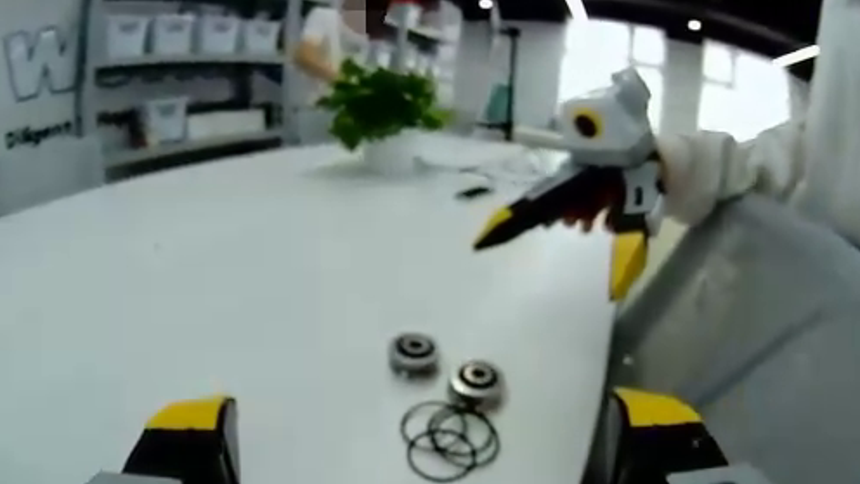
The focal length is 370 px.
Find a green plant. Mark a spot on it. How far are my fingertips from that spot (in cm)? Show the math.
Where the fingertips would meet: at (426, 400), depth ≈ 11.6 cm
Green plant: at (375, 104), depth ≈ 87.8 cm
Forward = object depth - fingertip depth = 87.8 - 11.6 = 76.2 cm
Right of the fingertips ≈ -10.4 cm
Down from the fingertips ≈ -36.4 cm
Straight-line distance = √(forward² + right² + down²) = √(76.2² + (-10.4)² + (-36.4)²) = 85.1 cm
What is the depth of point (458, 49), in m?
4.61
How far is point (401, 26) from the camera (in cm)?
338.7
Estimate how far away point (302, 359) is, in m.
0.28
